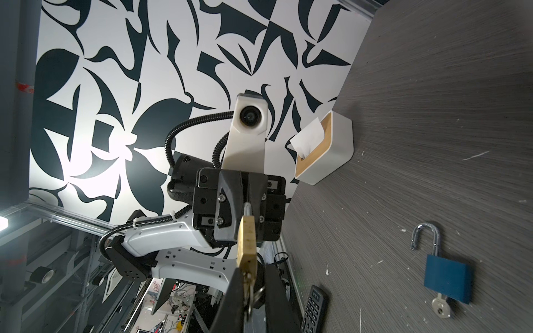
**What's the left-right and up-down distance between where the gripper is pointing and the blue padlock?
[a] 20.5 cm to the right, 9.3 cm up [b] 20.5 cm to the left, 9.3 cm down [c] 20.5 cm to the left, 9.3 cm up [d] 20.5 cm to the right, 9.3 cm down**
[d]

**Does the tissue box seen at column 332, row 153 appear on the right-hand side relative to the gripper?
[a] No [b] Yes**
[b]

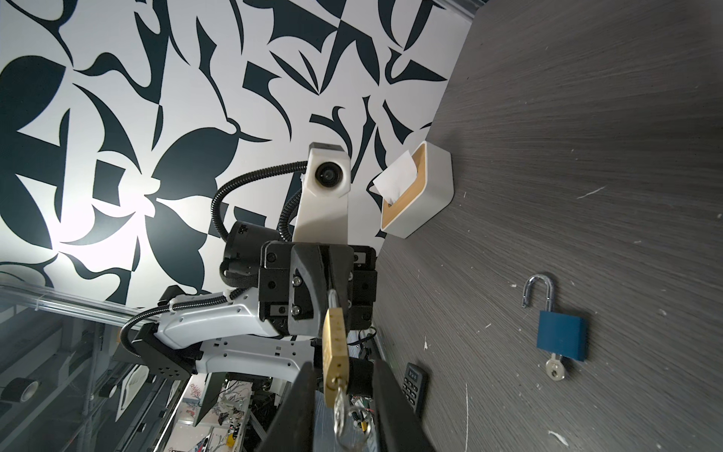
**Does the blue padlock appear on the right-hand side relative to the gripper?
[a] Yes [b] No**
[a]

